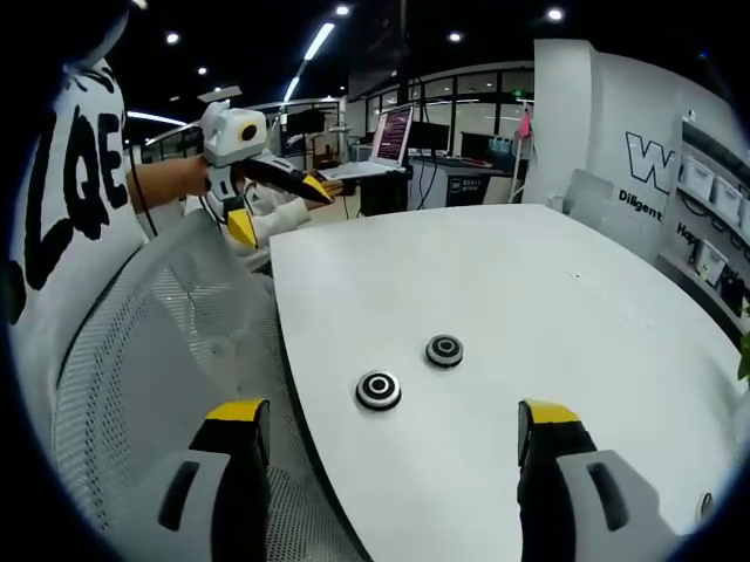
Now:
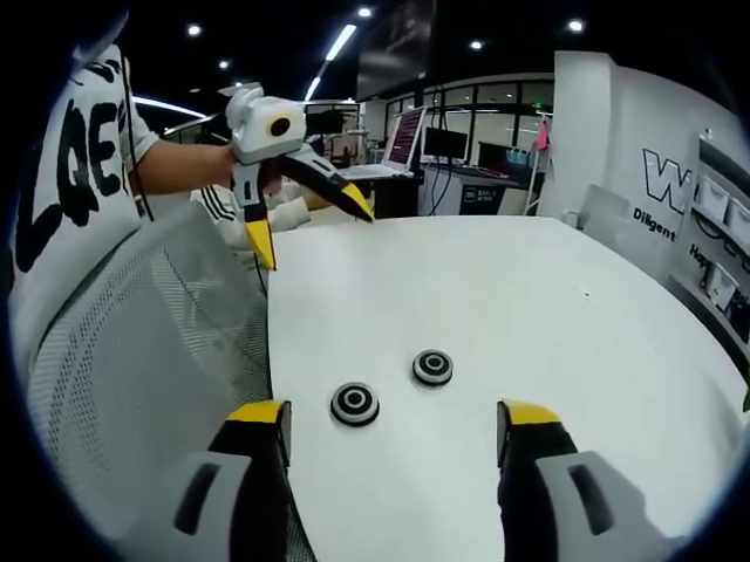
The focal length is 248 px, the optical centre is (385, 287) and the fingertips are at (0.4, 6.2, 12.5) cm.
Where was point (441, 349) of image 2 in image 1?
[450, 334]
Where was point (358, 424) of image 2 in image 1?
[383, 408]
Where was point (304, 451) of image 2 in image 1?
[334, 437]
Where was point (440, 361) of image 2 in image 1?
[451, 344]
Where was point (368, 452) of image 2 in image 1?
[394, 436]
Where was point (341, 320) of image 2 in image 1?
[351, 313]
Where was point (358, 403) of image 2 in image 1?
[381, 389]
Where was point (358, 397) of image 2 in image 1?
[381, 383]
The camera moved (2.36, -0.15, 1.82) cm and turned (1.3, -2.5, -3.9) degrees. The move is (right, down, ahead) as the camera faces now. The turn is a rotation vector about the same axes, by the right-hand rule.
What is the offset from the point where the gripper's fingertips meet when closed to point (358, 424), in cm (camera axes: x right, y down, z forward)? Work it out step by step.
Match in image 1: (383, 408)
Lens distortion: too large to triangulate
Depth ≈ 19.7 cm
Right of the camera ≈ -2.4 cm
Down from the camera ≈ 12.3 cm
From the fingertips = (right, down, depth) − fingertips = (-2.4, 12.3, 19.7) − (0.4, 6.2, 12.5) = (-2.8, 6.1, 7.2) cm
Is that point where the fingertips would close? no
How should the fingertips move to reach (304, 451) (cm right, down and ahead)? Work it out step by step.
Match in image 1: (334, 437)
Lens distortion: too large to triangulate
Depth ≈ 17.4 cm
Right of the camera ≈ -7.1 cm
Down from the camera ≈ 14.4 cm
From the fingertips = (right, down, depth) − fingertips = (-7.1, 14.4, 17.4) − (0.4, 6.2, 12.5) = (-7.5, 8.2, 4.9) cm
Is that point where the fingertips would close? no
